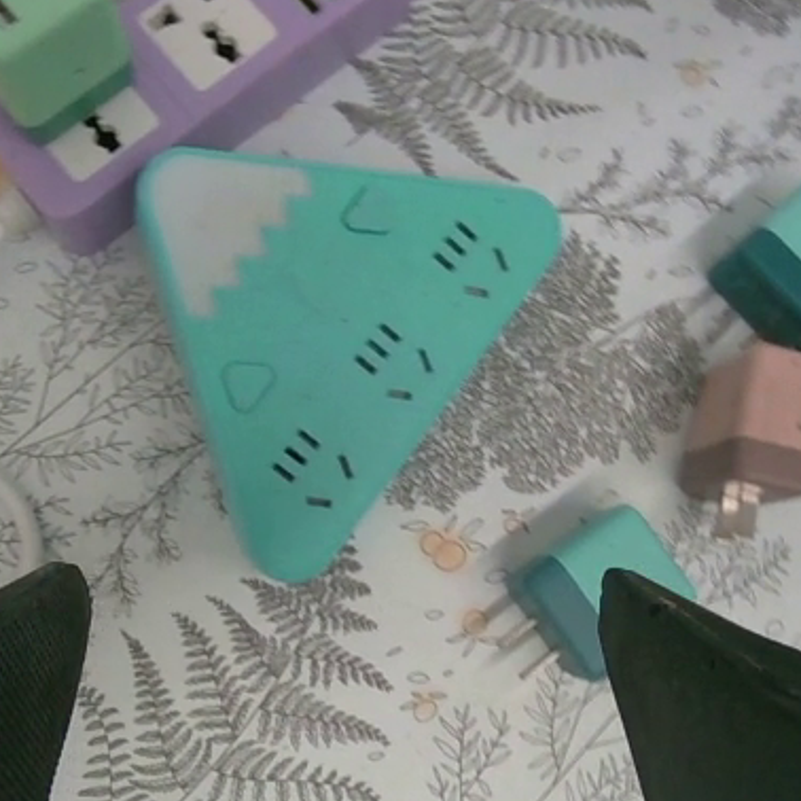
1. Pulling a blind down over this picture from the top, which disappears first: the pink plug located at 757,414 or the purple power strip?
The purple power strip.
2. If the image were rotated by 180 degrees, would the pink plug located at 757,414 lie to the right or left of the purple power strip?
Left.
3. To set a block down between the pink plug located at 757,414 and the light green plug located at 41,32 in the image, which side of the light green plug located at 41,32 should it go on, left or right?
Right.
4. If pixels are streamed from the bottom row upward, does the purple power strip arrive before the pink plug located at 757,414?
No.
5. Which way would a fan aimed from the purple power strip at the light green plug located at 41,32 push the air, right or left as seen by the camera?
Left.
